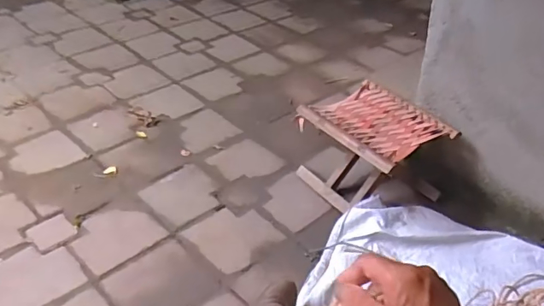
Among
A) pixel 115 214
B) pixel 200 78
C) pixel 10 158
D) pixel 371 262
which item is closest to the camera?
pixel 371 262

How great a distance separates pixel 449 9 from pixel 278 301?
29.96 inches

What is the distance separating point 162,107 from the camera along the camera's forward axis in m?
1.751

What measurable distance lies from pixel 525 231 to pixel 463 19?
573mm

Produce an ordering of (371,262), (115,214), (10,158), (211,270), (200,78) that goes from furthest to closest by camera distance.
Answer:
(200,78) → (10,158) → (115,214) → (211,270) → (371,262)

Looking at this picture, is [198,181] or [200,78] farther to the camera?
[200,78]

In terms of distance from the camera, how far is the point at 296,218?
4.304 feet

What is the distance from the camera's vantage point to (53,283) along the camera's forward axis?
1.151 metres

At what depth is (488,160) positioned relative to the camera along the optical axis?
4.096 ft

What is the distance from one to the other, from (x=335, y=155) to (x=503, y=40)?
1.932 ft

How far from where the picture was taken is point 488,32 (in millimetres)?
1099

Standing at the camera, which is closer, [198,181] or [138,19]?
[198,181]

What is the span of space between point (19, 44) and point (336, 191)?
153.3 cm

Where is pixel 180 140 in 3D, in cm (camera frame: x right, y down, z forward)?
(-27.8, -3.7, 159.2)

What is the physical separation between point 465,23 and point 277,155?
66.9cm

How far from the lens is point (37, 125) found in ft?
5.533

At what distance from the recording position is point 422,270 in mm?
360

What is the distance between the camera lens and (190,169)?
1463 mm

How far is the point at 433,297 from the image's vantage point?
0.346 metres

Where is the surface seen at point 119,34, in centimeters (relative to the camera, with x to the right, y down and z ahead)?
(-64.1, -50.0, 223.3)

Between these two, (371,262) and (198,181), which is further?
(198,181)

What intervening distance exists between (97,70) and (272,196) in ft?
3.194

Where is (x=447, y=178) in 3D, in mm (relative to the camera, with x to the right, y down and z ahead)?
(486, 70, 1334)
